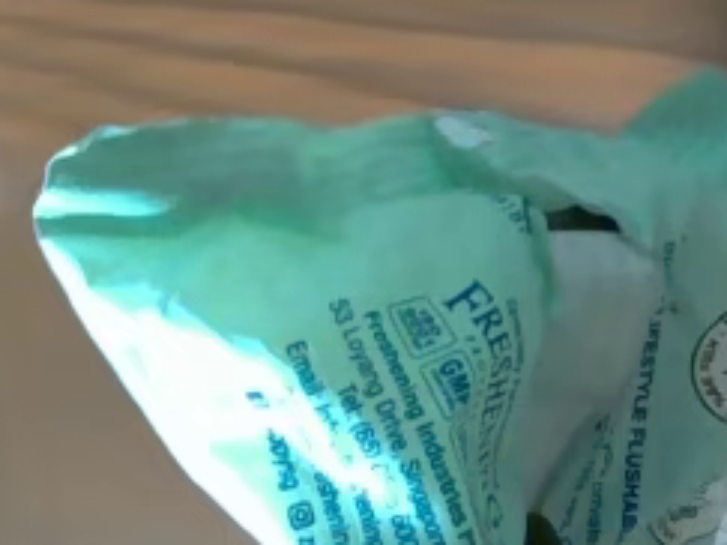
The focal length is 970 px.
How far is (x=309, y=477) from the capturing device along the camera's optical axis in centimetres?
7.7

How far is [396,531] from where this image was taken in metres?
0.075

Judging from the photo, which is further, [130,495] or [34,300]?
[34,300]

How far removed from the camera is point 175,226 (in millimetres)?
84

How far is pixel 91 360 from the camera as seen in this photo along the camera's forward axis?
28.8cm

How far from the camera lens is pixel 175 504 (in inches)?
10.63

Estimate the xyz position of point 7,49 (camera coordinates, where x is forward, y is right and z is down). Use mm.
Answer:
(292, -105, -66)

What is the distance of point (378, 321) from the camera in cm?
7.6

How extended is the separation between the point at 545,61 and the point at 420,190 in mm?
90

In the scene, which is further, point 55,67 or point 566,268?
point 55,67

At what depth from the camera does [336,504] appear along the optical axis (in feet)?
0.250

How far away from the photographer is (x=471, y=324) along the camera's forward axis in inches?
3.00

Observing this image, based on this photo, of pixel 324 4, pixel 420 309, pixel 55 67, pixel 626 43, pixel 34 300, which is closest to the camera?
pixel 420 309

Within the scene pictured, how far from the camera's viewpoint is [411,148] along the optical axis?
0.290 feet

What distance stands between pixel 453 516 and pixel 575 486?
0.084 feet

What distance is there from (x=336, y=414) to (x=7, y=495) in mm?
301

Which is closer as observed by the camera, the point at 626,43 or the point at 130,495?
the point at 626,43

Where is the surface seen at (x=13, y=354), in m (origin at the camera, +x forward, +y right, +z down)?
(0.323, -0.113, 0.027)

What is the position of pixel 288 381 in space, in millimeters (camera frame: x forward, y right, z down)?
(76, -6, 8)

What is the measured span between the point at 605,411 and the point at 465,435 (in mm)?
26

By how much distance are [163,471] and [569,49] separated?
169 mm

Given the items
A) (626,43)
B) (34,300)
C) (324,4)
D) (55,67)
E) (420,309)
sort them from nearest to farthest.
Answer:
(420,309), (626,43), (324,4), (55,67), (34,300)
